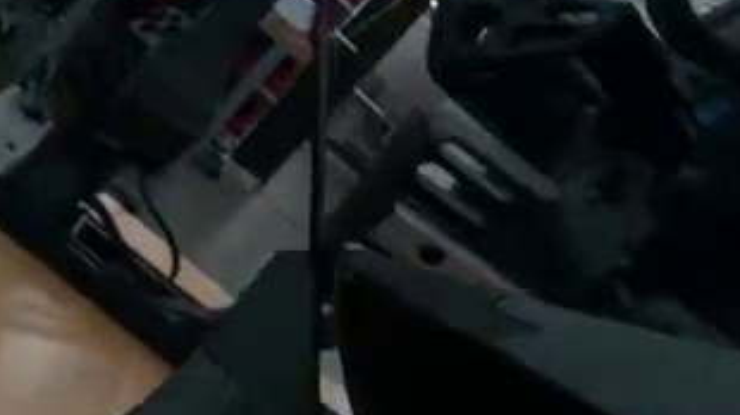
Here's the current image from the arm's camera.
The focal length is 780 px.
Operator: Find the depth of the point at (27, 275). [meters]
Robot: About 0.458 m
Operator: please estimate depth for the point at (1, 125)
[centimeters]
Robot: About 52.5 cm
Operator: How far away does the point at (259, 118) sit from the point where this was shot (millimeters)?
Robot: About 3634 mm
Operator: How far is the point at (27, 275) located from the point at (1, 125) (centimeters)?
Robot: About 13.3 cm
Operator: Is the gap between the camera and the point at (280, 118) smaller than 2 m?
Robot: Nope
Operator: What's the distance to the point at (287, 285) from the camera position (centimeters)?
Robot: About 9.1 cm
